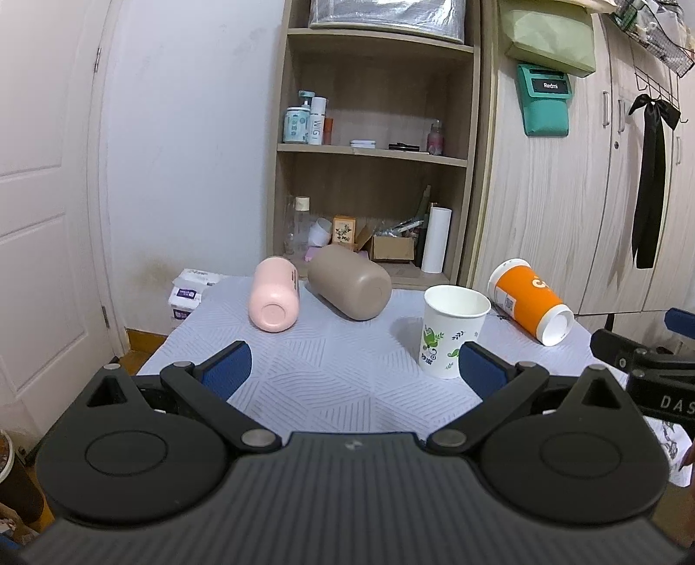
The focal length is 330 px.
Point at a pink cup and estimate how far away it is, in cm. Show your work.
Position in the image: (273, 300)
Endpoints: (250, 294), (298, 294)
Span in the image = 298 − 250 = 48 px
Physical span ≈ 5.5 cm
Depth = focal length × physical span / span in the image = 330 × 5.5 / 48 = 37.8 cm
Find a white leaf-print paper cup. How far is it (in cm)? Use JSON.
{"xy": [464, 322], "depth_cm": 27.7}
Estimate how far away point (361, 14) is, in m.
0.587
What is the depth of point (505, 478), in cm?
4.4
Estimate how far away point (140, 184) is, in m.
1.068
